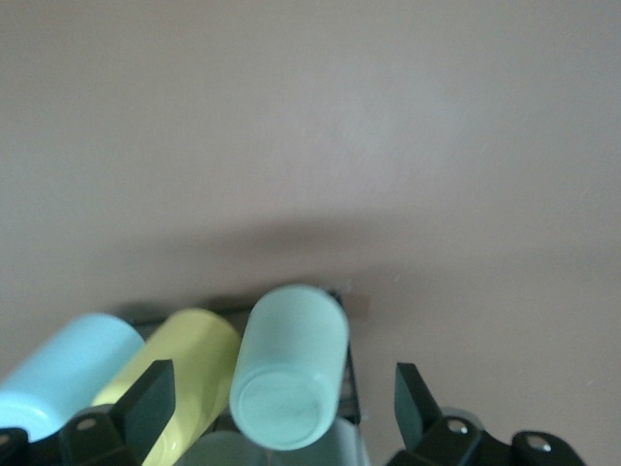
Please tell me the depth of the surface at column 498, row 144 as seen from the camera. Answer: 0.329 meters
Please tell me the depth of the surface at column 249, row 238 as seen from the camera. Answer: 0.347 meters
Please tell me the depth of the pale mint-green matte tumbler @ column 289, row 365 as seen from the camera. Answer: 0.198 meters
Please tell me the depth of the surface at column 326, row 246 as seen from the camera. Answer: 0.346 meters
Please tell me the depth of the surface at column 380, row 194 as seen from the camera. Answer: 0.338 meters
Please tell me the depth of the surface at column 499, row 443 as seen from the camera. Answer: 0.105 meters
